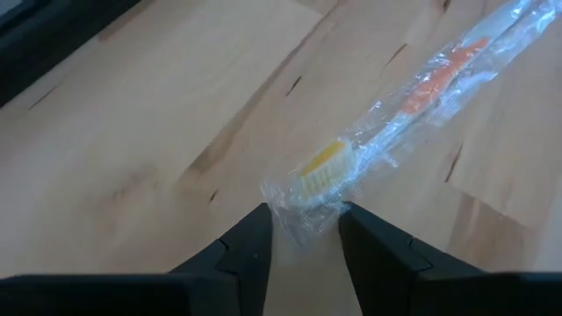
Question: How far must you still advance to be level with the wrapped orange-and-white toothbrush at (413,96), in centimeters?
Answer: 3.3

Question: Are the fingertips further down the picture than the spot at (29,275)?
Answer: no

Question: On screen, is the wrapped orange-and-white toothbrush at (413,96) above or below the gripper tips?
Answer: above

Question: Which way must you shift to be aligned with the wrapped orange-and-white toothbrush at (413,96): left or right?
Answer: right

